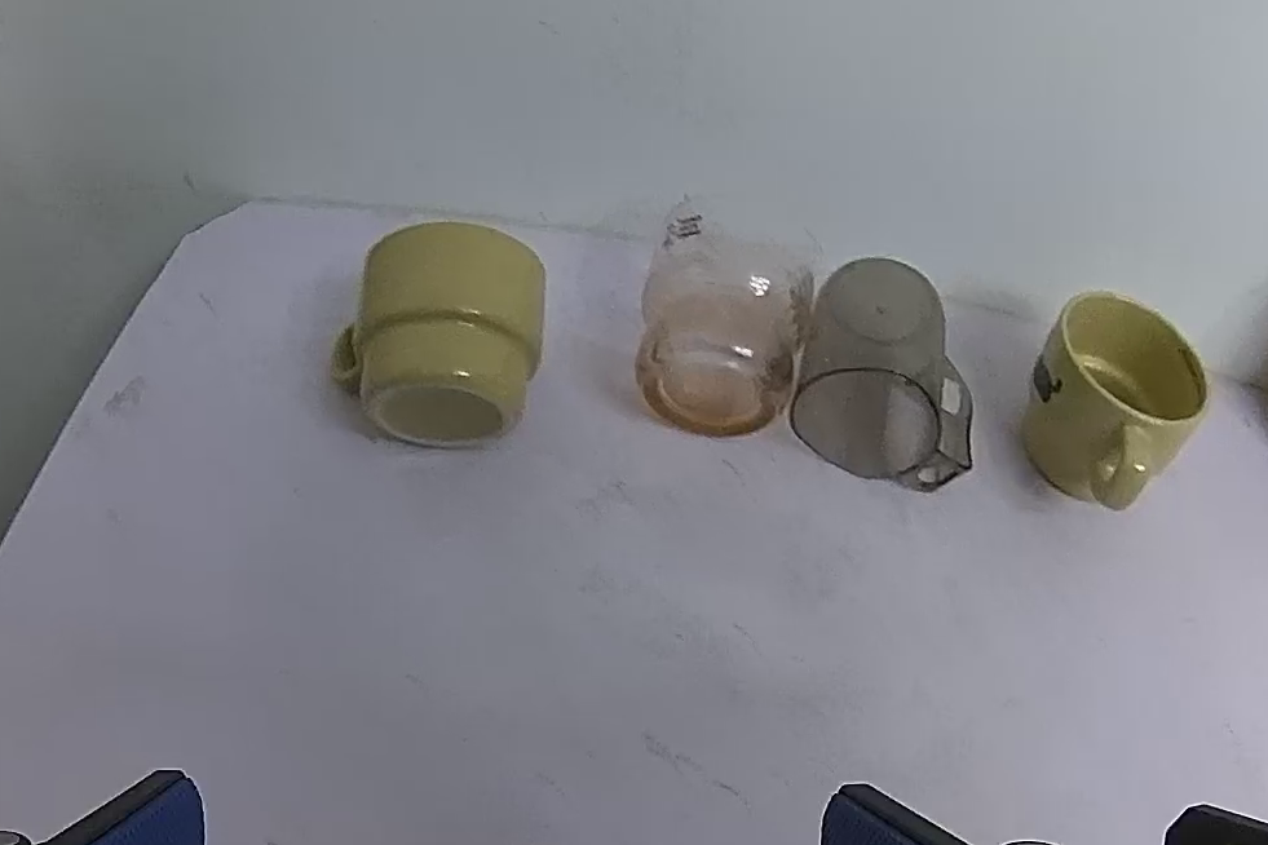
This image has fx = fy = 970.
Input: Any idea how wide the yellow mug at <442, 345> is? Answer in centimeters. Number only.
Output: 8.9
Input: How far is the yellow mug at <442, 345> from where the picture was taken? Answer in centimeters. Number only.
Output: 42.7
